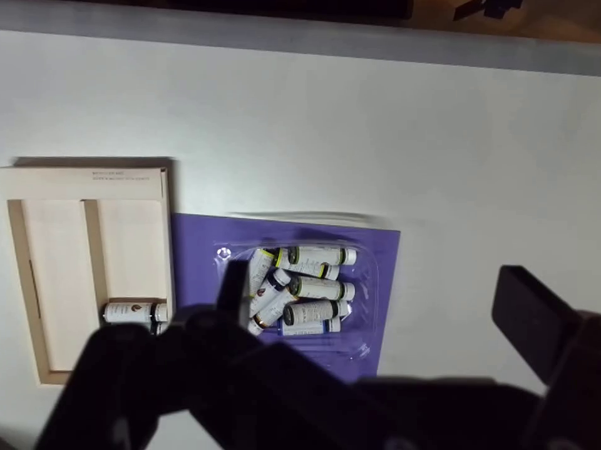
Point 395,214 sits 558 millimetres from the camera.
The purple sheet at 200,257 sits 559 millimetres from the camera.
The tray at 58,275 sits 558 millimetres from the camera.
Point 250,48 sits 497 millimetres from the camera.
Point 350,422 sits 74 millimetres from the camera.
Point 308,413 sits 79 millimetres from the camera.
